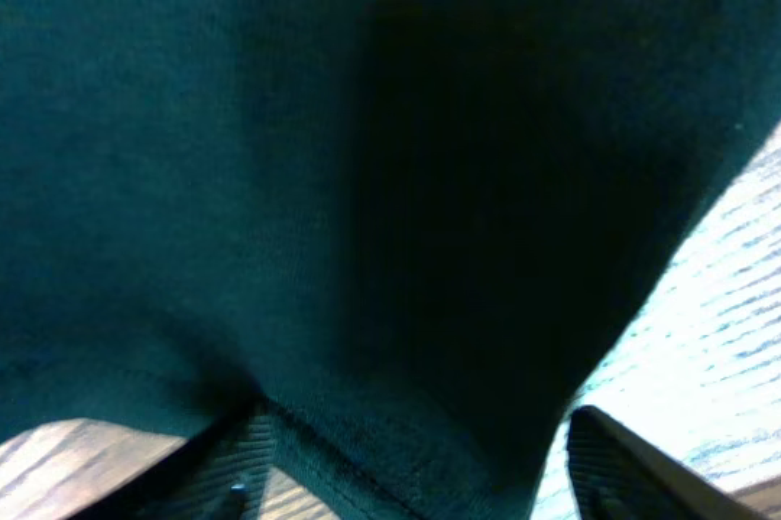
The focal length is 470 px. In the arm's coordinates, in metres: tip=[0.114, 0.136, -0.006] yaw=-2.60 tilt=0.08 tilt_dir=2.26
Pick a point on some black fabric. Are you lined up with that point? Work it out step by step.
Black fabric: pixel (337, 207)
Going straight down, the gripper lands at: (417, 413)
Offset right in the image ≈ -0.013 m
Offset up in the image ≈ 0.045 m
Image right, in the arm's axes = (cos(yaw), sin(yaw)) = (cos(-2.60), sin(-2.60)) = (-0.857, -0.516)
Image up, in the arm's axes = (-sin(yaw), cos(yaw)) = (0.516, -0.857)
Move = offset right · image right + offset up · image up = -0.013 · (-0.857, -0.516) + 0.045 · (0.516, -0.857) = (0.034, -0.032) m
Target = tip + move = (0.114, 0.136) + (0.034, -0.032) = (0.148, 0.104) m
Distance to move = √(0.034² + (-0.032)²) = 0.047 m
Lined up (within 0.02 m)? 0.047 ≥ 0.02, so no
